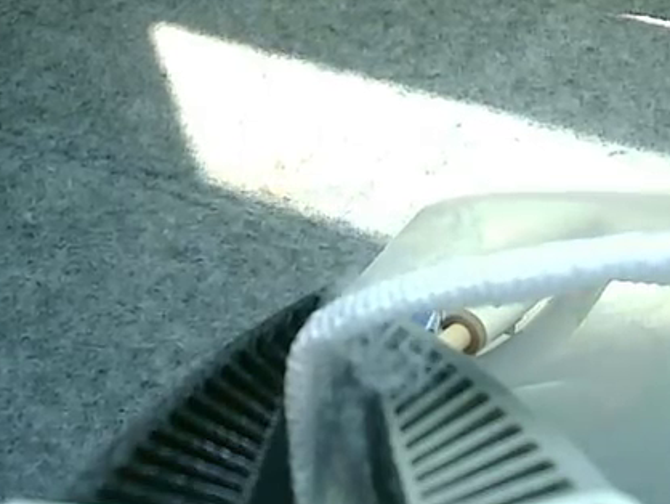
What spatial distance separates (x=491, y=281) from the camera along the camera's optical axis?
0.095 meters

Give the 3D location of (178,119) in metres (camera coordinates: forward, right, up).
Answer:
(0.273, -0.059, 0.050)

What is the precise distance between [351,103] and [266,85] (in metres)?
0.034

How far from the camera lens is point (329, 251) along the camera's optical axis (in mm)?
259

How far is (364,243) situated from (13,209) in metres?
0.126

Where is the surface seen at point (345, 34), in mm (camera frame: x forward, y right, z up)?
(282, 4, 86)

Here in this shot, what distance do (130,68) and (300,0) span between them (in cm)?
7.2

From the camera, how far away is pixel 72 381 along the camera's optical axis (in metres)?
0.248

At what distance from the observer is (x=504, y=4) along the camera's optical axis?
0.935 ft

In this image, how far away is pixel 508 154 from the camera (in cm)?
26.8

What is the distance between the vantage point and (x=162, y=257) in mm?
259

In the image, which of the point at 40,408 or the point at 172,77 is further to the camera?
the point at 172,77

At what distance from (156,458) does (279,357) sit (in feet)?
0.085

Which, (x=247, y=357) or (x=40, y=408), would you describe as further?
(x=40, y=408)

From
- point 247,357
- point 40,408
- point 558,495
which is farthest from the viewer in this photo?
point 40,408

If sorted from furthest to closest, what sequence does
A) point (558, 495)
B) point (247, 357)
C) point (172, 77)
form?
point (172, 77), point (247, 357), point (558, 495)

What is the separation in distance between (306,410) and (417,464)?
0.019 m

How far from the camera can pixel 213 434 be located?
0.320 feet

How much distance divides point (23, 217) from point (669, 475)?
0.233m

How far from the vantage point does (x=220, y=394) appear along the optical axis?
105mm

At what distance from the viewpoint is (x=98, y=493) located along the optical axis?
87mm

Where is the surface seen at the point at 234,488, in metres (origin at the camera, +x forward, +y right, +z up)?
(0.091, -0.012, -0.029)

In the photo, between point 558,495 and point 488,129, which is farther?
point 488,129
